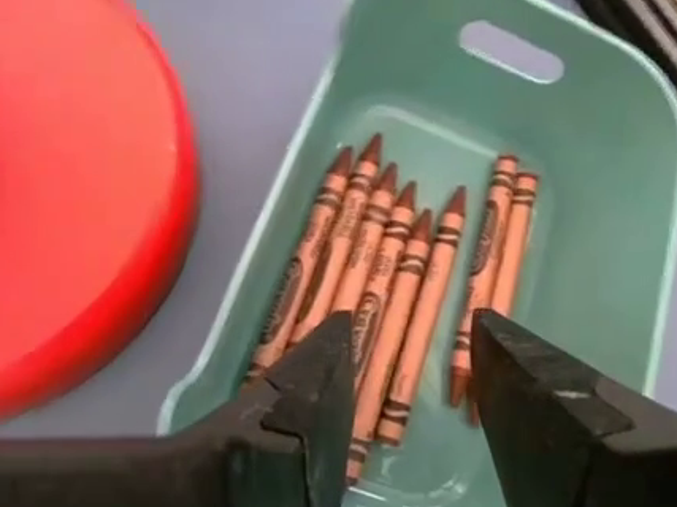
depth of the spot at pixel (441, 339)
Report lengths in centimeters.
17.2 cm
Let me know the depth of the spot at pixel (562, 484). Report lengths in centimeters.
6.6 cm
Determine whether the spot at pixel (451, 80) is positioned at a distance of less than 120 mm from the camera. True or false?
False
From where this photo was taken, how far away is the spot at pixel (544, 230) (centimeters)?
18.3 cm
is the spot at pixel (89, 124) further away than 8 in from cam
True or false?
False
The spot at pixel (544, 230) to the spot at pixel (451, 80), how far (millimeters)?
63 mm
